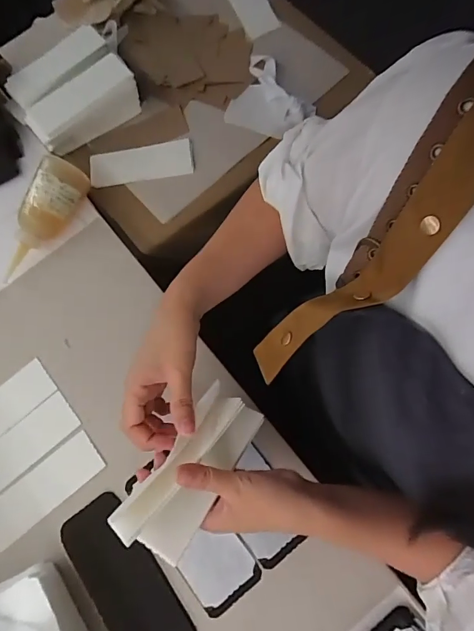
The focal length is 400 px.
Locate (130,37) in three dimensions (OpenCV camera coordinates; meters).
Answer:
(-0.164, -0.429, 0.619)

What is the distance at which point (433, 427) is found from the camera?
0.28 m

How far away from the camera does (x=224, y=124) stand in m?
0.58

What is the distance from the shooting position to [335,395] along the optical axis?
0.36 meters

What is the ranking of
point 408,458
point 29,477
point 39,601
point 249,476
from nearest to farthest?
1. point 408,458
2. point 249,476
3. point 39,601
4. point 29,477

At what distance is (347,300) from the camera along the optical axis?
0.28m

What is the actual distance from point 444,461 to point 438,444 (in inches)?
0.47

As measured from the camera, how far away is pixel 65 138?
1.841ft

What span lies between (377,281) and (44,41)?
0.71 metres

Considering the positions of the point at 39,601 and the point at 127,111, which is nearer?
the point at 39,601

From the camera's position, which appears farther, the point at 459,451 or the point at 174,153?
the point at 174,153

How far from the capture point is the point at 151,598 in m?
0.41

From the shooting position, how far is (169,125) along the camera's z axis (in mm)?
594

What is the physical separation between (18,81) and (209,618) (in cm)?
72.1

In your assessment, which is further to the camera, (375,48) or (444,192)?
(375,48)

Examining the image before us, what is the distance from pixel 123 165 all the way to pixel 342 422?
18.65 inches

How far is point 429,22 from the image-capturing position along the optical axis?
664 millimetres

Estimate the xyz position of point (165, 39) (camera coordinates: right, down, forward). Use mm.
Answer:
(-109, -422, 617)

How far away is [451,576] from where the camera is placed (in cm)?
34.1

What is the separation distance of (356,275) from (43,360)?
0.39 meters

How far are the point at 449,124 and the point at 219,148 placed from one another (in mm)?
413

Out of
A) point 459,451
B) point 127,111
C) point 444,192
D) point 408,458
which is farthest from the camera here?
point 127,111

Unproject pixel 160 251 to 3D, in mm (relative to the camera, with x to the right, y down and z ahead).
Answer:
(-106, -89, 556)
